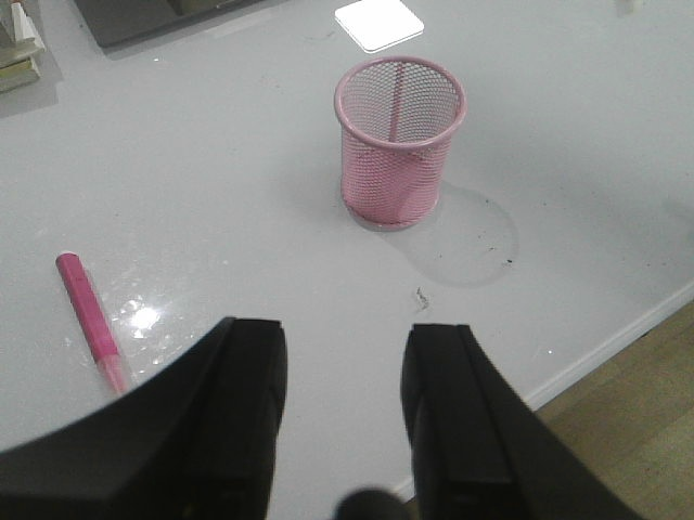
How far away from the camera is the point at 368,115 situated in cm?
40.9

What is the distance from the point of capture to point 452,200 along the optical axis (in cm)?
43.8

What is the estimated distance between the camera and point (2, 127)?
485 millimetres

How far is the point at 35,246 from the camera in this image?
1.367 ft

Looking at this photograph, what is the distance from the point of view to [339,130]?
0.481 meters

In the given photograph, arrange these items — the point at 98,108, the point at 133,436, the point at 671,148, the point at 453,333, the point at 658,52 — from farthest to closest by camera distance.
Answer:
the point at 658,52 > the point at 98,108 > the point at 671,148 > the point at 453,333 > the point at 133,436

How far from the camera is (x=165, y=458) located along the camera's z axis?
0.071 m

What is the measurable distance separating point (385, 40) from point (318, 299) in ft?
0.987

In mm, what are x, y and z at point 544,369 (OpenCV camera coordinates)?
(133, 90, 360)

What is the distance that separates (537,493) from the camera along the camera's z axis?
6.8cm

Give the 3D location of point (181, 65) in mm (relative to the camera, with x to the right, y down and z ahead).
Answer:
(-164, -168, 529)

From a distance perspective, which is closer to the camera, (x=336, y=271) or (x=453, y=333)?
(x=453, y=333)

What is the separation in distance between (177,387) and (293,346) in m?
0.290

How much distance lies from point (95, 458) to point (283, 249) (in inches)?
13.69

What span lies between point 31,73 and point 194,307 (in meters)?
0.305

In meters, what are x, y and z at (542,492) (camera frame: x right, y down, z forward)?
(0.025, 0.033, 0.068)

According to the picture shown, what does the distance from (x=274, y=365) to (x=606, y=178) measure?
0.426 meters

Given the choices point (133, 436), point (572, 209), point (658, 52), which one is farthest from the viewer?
point (658, 52)

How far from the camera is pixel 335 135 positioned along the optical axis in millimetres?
478

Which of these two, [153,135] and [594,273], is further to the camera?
[153,135]

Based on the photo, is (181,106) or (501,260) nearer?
(501,260)

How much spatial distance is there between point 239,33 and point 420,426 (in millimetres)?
538

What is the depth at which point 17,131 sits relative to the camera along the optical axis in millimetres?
483
